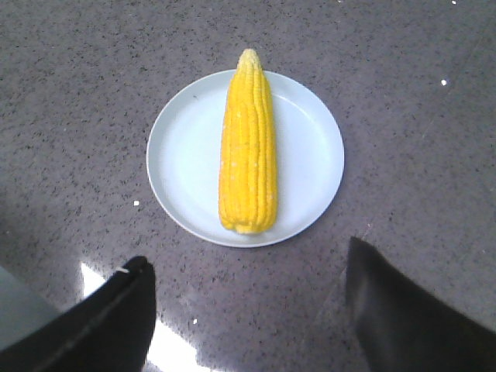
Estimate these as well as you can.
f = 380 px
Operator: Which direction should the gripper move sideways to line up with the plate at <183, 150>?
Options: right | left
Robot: left
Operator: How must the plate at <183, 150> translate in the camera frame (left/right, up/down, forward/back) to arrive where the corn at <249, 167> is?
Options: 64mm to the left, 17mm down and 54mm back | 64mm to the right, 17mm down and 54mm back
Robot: 64mm to the right, 17mm down and 54mm back
